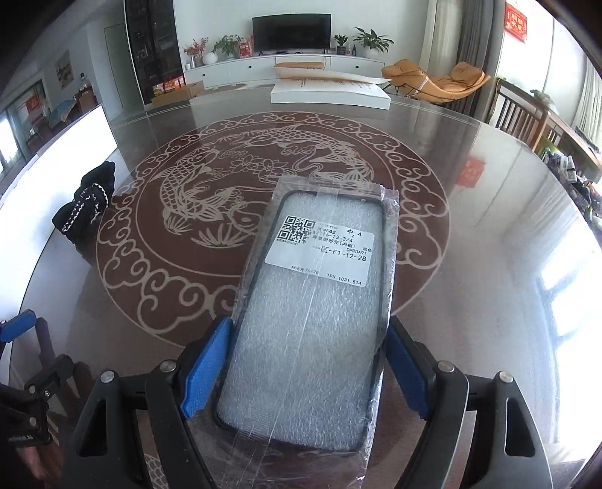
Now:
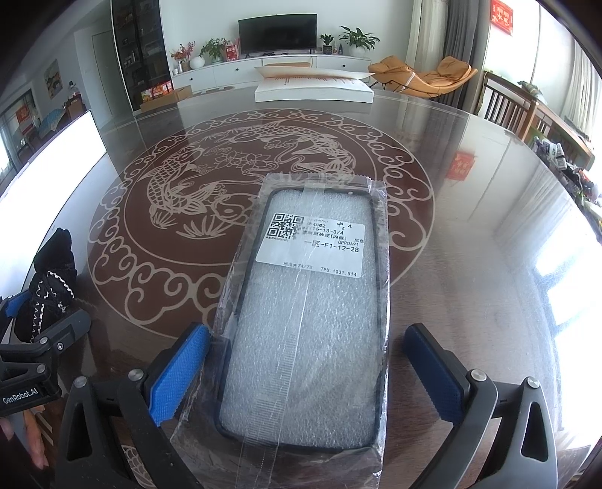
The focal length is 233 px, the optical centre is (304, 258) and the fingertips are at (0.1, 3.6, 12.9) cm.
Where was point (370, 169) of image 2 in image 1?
[387, 182]
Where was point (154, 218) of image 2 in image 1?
[167, 222]
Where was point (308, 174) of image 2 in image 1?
[325, 182]
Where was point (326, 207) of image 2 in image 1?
[337, 213]
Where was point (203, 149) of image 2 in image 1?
[218, 151]
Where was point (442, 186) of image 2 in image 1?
[451, 192]
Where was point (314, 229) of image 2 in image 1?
[324, 234]
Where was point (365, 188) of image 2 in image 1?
[378, 196]
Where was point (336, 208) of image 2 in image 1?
[348, 215]
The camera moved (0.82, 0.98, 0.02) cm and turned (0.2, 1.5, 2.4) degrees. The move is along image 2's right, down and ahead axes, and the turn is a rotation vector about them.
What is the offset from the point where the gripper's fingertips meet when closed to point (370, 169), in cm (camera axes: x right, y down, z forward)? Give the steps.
Same point in image 1: (387, 182)
Lens distortion: small
With the camera's turn undone = (387, 182) rotated by (-0.2, -1.5, -2.4) degrees = (377, 180)
Shift in y = 180 - 169 = 11 px
Pixels from centre = 180 - 258 = -78 px
Depth = (focal length * move down - pixels from centre * move ahead) / shift = (233 * 0.98 - (-78) * 0.02) / 11 = (228.34 - (-1.56)) / 11 = 229.9 / 11 = 20.9 cm
Right of the camera: about 6.4 cm
Down from the camera: about -8.7 cm
From the fingertips = (right, down, depth) - fingertips = (6.4, -8.7, 20.9) - (0.1, 3.6, 12.9) = (6.3, -12.3, 8.0) cm
Would the fingertips close on that exact spot? no
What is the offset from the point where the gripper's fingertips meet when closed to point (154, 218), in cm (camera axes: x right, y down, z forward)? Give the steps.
Same point in image 1: (167, 222)
Lens distortion: too large to triangulate
Depth by eye: about 16.9 cm
Right of the camera: about -13.1 cm
Down from the camera: about -3.5 cm
From the fingertips = (right, down, depth) - fingertips = (-13.1, -3.5, 16.9) - (0.1, 3.6, 12.9) = (-13.2, -7.1, 4.0) cm
Would the fingertips close on that exact spot? no
